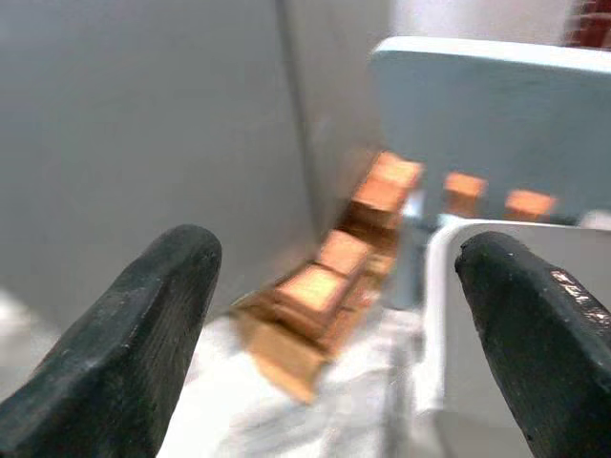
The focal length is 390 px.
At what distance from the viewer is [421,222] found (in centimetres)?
65.0

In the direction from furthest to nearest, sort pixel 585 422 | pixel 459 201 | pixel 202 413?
pixel 202 413
pixel 459 201
pixel 585 422

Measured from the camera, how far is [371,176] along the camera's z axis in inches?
32.14

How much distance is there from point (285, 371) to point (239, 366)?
12.2cm

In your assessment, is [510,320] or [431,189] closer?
[510,320]

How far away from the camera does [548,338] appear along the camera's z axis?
0.221ft

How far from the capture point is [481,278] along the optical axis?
0.09m

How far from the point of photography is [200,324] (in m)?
0.09

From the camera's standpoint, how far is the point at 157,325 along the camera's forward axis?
0.223 ft

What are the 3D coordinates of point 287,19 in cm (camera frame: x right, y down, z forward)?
(-2.0, -22.6, 42.2)

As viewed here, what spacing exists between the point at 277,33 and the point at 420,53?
0.516 feet

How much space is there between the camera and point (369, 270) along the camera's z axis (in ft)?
2.54

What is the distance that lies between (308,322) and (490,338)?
0.66m

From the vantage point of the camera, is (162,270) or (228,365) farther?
(228,365)

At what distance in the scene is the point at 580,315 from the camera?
0.06 metres

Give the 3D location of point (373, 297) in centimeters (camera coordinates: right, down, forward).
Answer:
(14.2, 15.1, 81.1)

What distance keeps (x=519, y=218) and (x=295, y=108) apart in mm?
340

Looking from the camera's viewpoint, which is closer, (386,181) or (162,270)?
(162,270)

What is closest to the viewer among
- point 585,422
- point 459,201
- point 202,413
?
point 585,422

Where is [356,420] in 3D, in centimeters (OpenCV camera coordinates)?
(9.6, 36.8, 72.7)

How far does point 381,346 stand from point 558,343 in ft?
2.58

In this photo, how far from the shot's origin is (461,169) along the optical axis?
0.51 meters

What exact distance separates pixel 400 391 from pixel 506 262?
75.0 cm
